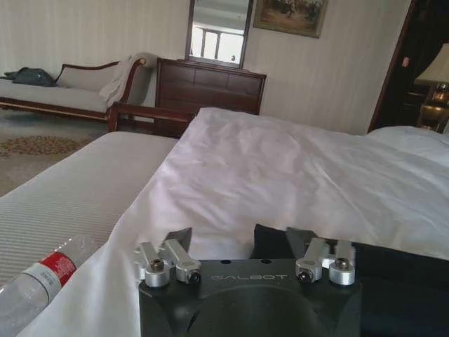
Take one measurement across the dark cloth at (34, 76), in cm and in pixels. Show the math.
Real size ~ 53.3 cm
Opposite edges: (4, 73), (53, 78)
Size in pixels = sqrt((53 - 4)**2 + (78 - 73)**2) = 49 px
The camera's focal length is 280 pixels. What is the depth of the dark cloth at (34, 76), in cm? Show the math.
Distance from the camera = focal length * real size / size in pixels = 280 * 53.3 / 49 = 304.6 cm
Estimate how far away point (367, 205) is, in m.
0.590
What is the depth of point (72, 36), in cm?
319.2
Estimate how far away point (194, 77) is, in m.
2.947
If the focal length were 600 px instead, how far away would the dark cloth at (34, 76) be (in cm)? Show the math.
Distance from the camera = focal length * real size / size in pixels = 600 * 53.3 / 49 = 652.7 cm
